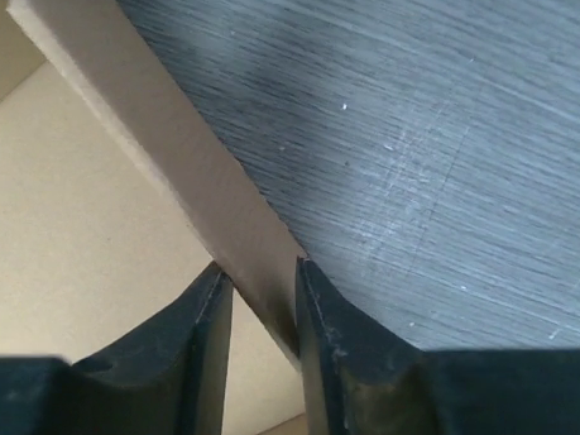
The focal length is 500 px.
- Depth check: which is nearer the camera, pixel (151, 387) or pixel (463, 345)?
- pixel (151, 387)
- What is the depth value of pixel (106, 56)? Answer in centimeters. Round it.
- approximately 12 centimeters
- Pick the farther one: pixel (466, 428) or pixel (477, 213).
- pixel (477, 213)
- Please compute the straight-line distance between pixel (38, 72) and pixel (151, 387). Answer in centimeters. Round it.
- approximately 15 centimeters
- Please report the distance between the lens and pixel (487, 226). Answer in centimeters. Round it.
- approximately 19 centimeters
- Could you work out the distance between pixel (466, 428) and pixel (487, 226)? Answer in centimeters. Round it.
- approximately 17 centimeters
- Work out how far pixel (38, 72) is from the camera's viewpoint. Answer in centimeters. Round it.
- approximately 17 centimeters
